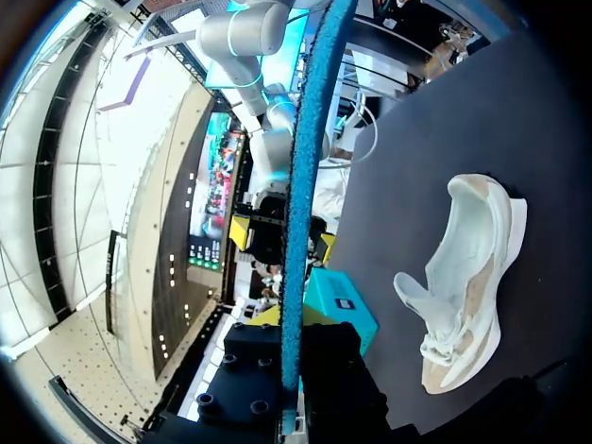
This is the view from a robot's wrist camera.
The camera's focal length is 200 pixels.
- How far does the camera sit from the spot at pixel column 174, row 76? Report lengths in metres.
= 3.37
- Estimate the camera's range to the spot at pixel column 430, row 152. Report lengths in metres.
= 0.36
- From the camera's viewpoint, is the spot at pixel column 166, row 193 closer in than the spot at pixel column 340, row 240? True or false?
= false
- How far from the spot at pixel column 340, row 240 is the spot at pixel column 430, row 152? Report lengths in metres.
= 0.64
- The spot at pixel column 164, row 297 vs the spot at pixel column 435, row 365: how much deeper into the scene is the first? Report lengths in metres.
= 4.56
- Work out how far the spot at pixel column 167, row 314 is from the spot at pixel column 435, row 365. Report lengths in metres.
= 6.77
- How far into the scene is the spot at pixel column 167, row 314, counting from the camera? Report lengths in metres.
= 4.78
